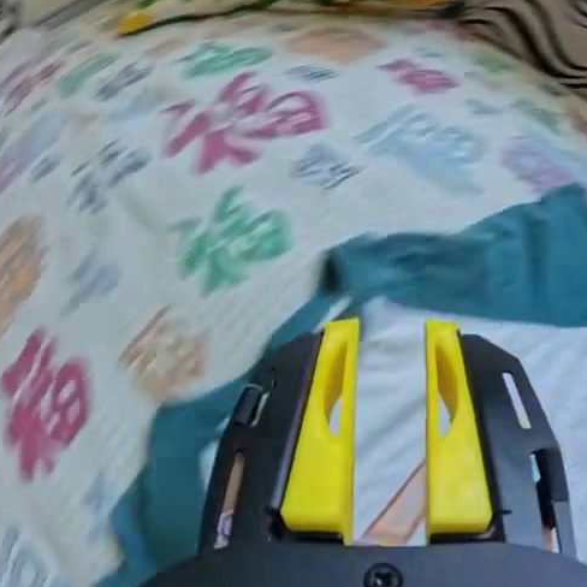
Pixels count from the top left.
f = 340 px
d(the printed bedspread near (170, 206), point (561, 369)) ... 40 cm
point (274, 76) observed depth ... 45 cm
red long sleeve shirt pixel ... Red long sleeve shirt not visible
